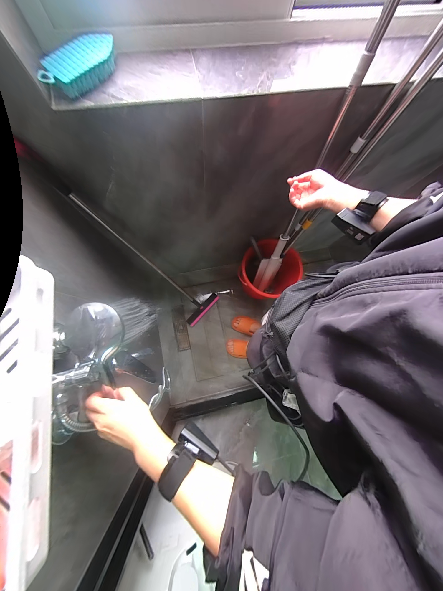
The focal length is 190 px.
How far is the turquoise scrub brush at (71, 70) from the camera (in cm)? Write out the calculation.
Edge pixels: (38, 80), (113, 37)
Actual size across the view ≈ 15.0 cm
Size in the image = √((113 − 38)² + (80 − 37)²) = 86 px
Distance = focal length × actual size ÷ size in the image = 190 × 15.0 ÷ 86 = 33.1 cm
